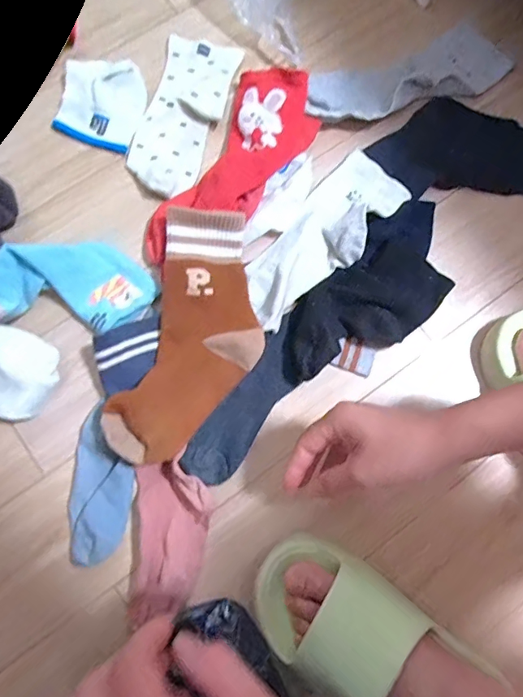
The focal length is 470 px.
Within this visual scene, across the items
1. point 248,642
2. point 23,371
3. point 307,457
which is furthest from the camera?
point 23,371

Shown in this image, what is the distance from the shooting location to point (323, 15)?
556mm

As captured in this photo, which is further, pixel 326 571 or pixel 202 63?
pixel 202 63

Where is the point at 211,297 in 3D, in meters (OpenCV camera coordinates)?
(-0.049, -0.050, 0.462)

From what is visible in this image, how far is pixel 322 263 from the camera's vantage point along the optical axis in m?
0.500

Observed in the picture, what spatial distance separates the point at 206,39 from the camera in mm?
551

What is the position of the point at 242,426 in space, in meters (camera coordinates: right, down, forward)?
(-0.019, 0.078, 0.467)

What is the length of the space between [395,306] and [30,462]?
15.77 inches

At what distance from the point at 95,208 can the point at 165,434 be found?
0.853 ft

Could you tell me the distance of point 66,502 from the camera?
1.485ft

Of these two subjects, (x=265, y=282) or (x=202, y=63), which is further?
(x=202, y=63)

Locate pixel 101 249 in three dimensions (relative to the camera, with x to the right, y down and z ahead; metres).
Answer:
(-0.164, -0.101, 0.477)

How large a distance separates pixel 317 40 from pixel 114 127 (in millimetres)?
264

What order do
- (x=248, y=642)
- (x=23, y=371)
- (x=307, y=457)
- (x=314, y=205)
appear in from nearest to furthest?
(x=248, y=642) < (x=307, y=457) < (x=23, y=371) < (x=314, y=205)

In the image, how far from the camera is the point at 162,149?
1.706 ft

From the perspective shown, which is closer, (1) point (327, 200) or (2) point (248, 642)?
(2) point (248, 642)

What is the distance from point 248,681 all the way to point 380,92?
0.562 meters

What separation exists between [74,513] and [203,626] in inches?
7.53

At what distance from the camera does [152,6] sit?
1.807ft

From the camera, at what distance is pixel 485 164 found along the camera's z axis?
529mm

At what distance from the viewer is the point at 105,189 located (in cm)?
51.1

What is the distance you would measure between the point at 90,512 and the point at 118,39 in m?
0.528

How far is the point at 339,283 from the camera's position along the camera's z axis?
489mm
